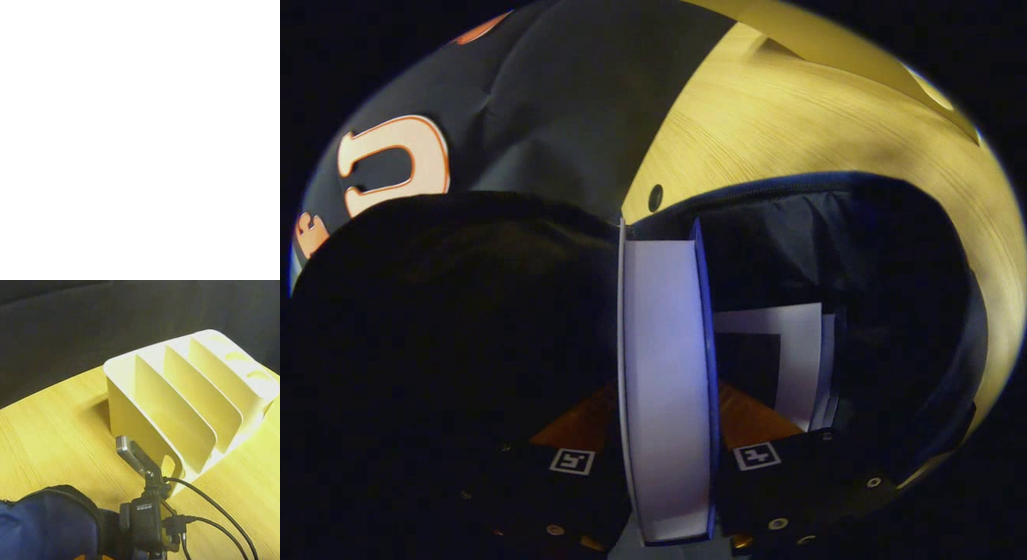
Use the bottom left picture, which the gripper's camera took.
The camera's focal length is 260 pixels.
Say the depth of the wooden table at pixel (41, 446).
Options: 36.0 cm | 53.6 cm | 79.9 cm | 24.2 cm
53.6 cm

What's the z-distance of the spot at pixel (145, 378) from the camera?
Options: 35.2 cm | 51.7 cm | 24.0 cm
51.7 cm

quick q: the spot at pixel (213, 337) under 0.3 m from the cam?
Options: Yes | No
No

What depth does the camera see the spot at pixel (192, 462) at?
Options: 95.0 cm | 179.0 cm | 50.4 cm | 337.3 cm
50.4 cm

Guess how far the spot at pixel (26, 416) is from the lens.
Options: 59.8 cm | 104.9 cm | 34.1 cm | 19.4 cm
59.8 cm

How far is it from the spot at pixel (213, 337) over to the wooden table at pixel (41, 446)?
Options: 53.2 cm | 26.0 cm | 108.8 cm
53.2 cm

